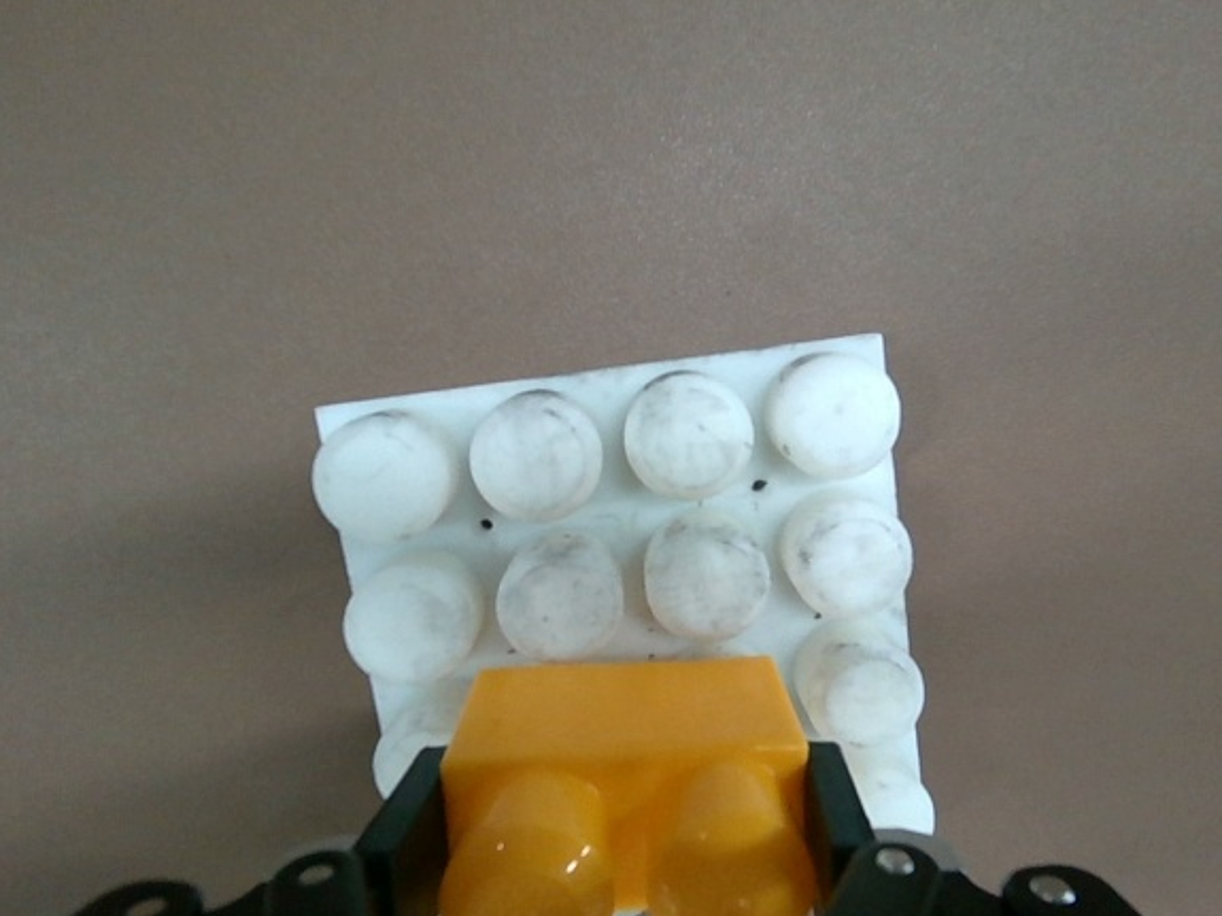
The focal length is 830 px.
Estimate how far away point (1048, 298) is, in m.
0.194
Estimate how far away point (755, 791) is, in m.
0.127
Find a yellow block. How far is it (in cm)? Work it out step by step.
Position in the image: (608, 787)
Edges: (618, 665), (628, 909)
Apparent span = sqrt((628 - 618)^2 + (909 - 665)^2) = 244 px
True span: about 4.2 cm
Depth = focal length * true span / apparent span = 830 * 4.2 / 244 = 14.3 cm
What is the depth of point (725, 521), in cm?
17.7
